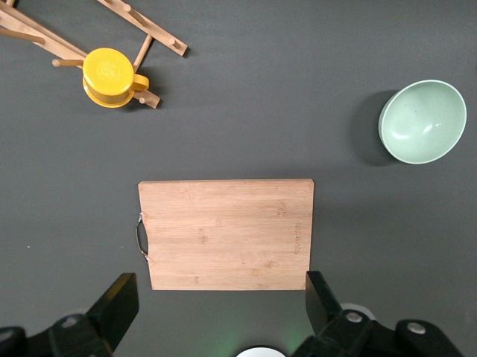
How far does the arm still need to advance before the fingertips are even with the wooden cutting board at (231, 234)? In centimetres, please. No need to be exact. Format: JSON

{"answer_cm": 40}

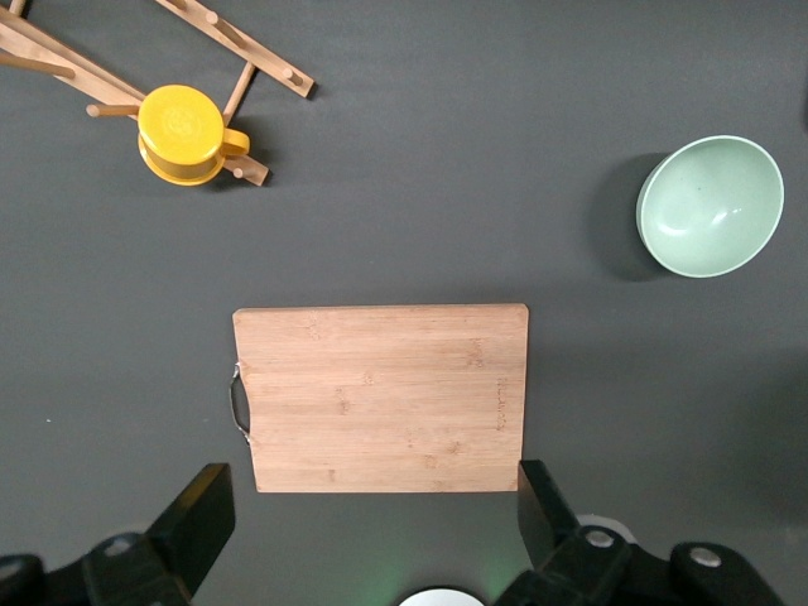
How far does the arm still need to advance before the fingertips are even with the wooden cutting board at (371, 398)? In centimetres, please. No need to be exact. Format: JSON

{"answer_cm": 41}

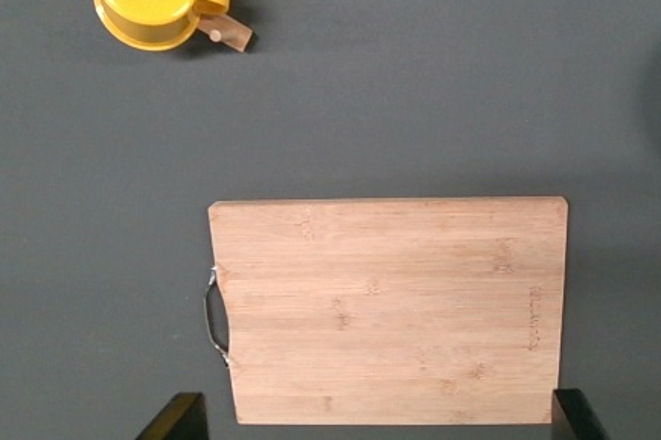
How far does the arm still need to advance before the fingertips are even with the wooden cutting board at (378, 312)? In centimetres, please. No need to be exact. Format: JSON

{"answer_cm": 40}

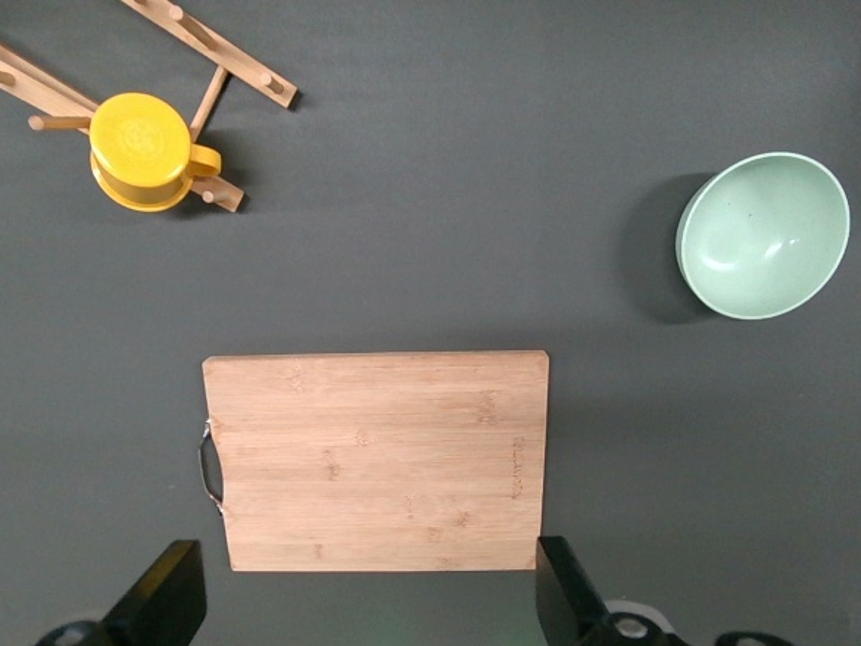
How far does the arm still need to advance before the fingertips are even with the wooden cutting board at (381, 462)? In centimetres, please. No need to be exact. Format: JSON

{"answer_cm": 40}

